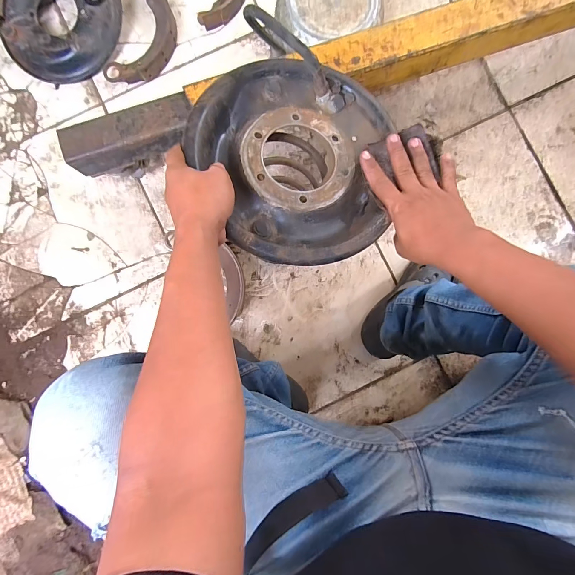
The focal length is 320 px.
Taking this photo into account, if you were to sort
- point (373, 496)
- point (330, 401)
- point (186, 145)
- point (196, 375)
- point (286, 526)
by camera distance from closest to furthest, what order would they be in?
point (196, 375)
point (286, 526)
point (373, 496)
point (186, 145)
point (330, 401)

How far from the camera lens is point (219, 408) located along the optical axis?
0.769 feet

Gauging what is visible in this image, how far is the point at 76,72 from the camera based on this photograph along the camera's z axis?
689 mm

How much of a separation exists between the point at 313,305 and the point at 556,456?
0.454 m

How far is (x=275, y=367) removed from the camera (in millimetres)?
586

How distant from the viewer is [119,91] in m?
0.702

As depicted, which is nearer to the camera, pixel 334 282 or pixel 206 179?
pixel 206 179

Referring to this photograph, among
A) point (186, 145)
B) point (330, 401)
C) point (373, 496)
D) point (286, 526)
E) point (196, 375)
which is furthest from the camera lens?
point (330, 401)

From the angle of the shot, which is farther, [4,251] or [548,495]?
[4,251]

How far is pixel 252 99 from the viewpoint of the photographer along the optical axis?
40.8cm

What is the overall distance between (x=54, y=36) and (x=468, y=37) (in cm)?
81.5

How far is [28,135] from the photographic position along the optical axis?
0.705m

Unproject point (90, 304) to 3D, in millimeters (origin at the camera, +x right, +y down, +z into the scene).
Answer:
(-423, 36, 693)

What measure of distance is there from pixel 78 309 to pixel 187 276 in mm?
551

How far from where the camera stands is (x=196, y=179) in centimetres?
32.5

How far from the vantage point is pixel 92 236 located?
0.696 meters

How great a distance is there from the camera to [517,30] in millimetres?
557

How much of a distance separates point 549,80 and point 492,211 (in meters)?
0.318

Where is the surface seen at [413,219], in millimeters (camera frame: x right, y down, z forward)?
(138, -75, 354)

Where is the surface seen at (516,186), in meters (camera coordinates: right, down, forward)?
(0.498, -0.219, 0.703)

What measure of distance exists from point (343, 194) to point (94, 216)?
22.40 inches

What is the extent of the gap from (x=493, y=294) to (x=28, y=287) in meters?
0.843

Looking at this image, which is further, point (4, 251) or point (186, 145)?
point (4, 251)
